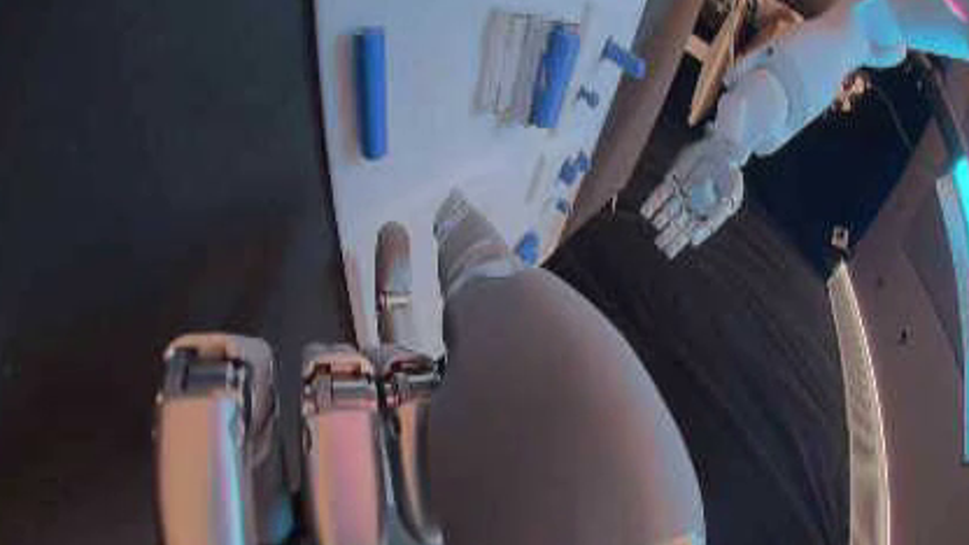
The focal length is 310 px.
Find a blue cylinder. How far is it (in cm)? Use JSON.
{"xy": [369, 45], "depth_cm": 10.9}
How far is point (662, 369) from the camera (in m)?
0.921
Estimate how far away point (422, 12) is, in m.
0.130
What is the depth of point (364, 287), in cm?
21.7
